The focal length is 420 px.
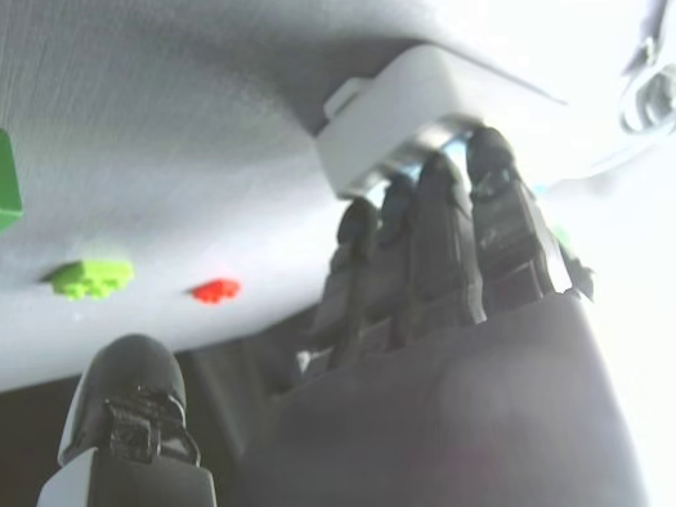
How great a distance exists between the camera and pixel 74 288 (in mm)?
250

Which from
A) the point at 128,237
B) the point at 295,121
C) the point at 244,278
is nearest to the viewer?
the point at 295,121

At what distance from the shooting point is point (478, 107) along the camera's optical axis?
15.9cm

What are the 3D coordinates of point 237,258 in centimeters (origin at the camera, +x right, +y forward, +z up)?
(-8.2, 34.5, -0.4)

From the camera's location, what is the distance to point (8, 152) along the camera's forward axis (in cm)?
12.4

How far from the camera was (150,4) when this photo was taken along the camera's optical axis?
0.353 ft

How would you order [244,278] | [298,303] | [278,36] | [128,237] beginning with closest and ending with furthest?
[278,36] < [128,237] < [244,278] < [298,303]

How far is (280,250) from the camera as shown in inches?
14.44

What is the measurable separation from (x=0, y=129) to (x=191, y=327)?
1.621 feet

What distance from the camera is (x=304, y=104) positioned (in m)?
0.173

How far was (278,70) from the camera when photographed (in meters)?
0.148

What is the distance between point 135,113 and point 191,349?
730 millimetres

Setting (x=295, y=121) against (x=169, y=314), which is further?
(x=169, y=314)

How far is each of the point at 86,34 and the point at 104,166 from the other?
6.6cm

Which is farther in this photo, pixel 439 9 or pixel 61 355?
pixel 61 355

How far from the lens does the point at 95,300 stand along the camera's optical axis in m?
0.323

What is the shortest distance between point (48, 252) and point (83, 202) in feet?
0.184

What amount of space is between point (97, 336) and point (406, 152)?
0.411 meters

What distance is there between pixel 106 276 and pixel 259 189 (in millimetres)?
108

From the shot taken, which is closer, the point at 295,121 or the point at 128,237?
the point at 295,121

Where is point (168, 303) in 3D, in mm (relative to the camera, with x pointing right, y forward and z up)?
(-165, 407, -48)

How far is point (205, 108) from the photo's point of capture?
0.504ft

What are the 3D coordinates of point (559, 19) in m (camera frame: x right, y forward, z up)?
(0.092, 0.175, 0.097)
